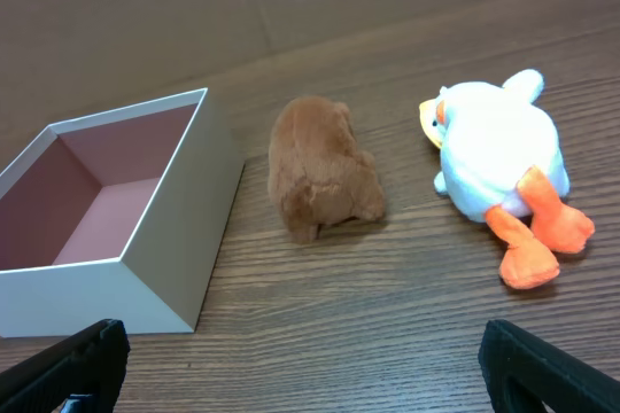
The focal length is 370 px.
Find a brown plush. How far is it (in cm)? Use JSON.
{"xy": [319, 170], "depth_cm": 25.7}
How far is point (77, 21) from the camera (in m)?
0.561
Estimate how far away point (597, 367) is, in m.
0.189
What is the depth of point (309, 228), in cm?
29.3
